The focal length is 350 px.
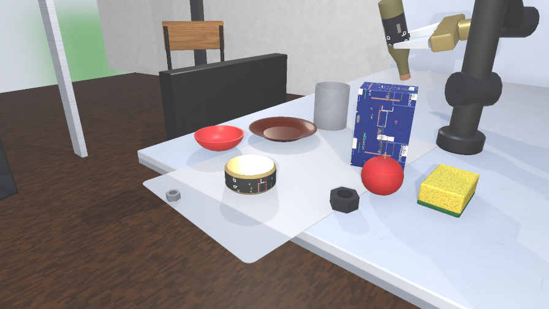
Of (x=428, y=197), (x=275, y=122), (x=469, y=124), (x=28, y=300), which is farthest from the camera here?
(x=28, y=300)

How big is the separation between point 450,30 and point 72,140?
2372 millimetres

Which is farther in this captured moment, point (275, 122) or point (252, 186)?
point (275, 122)

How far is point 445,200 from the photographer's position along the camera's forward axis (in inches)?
19.94

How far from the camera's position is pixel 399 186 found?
53.6 centimetres

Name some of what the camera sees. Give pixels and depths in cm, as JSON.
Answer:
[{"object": "nut", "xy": [344, 203], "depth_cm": 50.5}, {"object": "bottle", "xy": [396, 33], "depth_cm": 94.7}, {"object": "mug", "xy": [331, 105], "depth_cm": 80.6}, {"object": "plate", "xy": [282, 129], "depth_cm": 82.6}]

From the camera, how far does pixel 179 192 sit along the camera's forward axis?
54.1cm

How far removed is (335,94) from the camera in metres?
0.795

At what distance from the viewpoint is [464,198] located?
1.614ft

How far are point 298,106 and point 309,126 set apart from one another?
21.1cm

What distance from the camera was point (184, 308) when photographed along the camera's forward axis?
48.73 inches

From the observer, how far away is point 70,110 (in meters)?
2.248

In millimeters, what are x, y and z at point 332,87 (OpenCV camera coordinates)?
(143, -166, 867)

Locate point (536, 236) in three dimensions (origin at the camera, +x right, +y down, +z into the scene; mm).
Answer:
(348, 109, 467)

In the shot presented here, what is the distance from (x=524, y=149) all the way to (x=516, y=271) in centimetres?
44.3

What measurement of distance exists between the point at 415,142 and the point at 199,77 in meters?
1.266

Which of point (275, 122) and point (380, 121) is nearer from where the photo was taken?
point (380, 121)

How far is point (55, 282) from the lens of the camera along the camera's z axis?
4.395 ft
